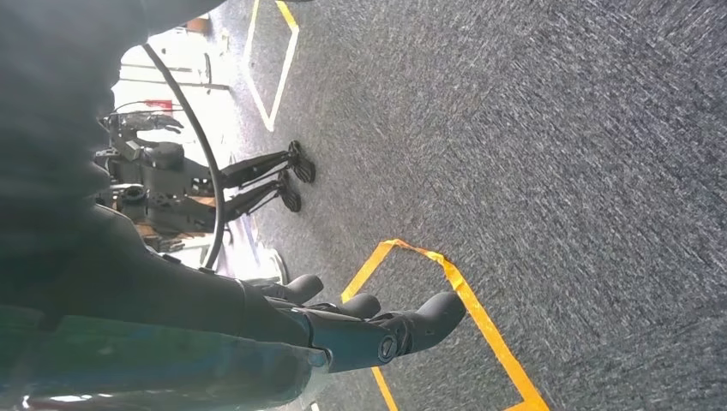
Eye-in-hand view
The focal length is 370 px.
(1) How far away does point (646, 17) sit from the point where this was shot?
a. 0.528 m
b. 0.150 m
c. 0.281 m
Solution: a. 0.528 m
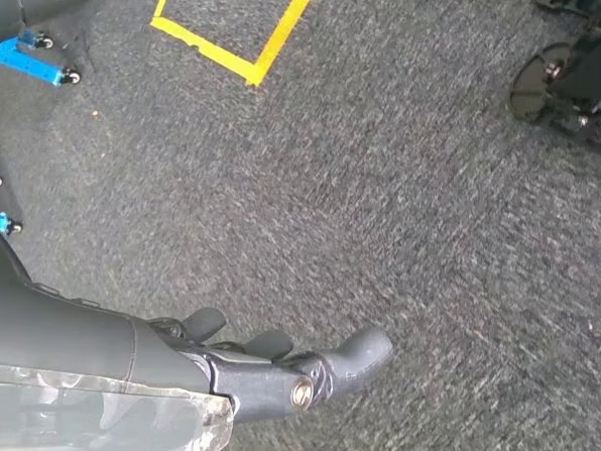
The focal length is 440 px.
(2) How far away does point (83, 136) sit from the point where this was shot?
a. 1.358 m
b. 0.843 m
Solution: a. 1.358 m
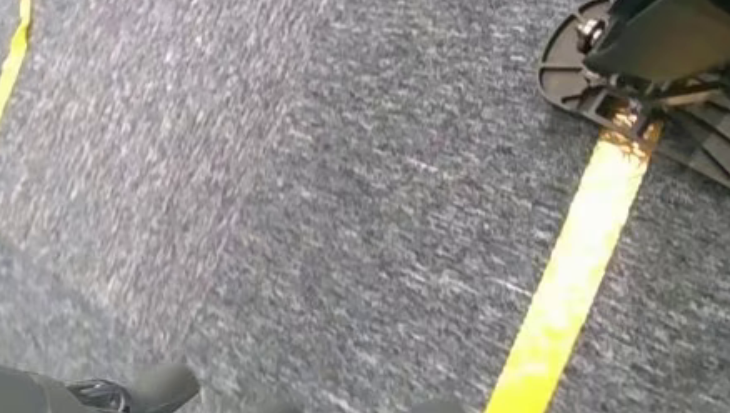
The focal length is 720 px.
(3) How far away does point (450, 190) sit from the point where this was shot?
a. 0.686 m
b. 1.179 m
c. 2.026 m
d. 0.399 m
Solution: a. 0.686 m
